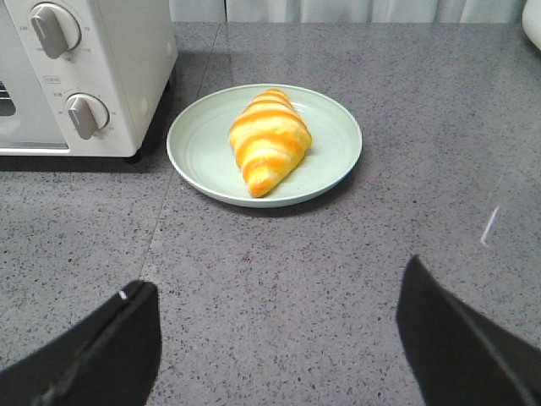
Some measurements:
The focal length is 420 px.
Question: Along the gripper's axis, how far is the plate at (199, 151) ahead of the jaws (inches)?
Answer: That'd be 12.9 inches.

Question: Could you estimate how far the bread at (269, 135) is from the fingertips of the gripper (inches)?
Answer: Looks like 11.4 inches.

Question: For the next grasp on the plate at (199, 151), shift left or shift right?
Answer: I'd say left.

